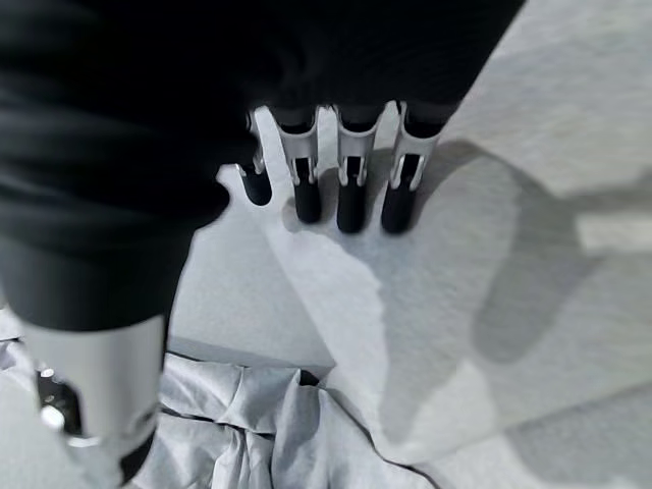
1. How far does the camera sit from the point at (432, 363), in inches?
It's about 5.6 in away.
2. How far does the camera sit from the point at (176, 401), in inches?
It's about 13.0 in away.
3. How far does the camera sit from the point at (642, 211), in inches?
It's about 4.1 in away.
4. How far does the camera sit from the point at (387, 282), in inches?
It's about 5.9 in away.
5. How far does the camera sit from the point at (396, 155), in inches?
It's about 4.5 in away.
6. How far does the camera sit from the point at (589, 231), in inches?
It's about 4.4 in away.
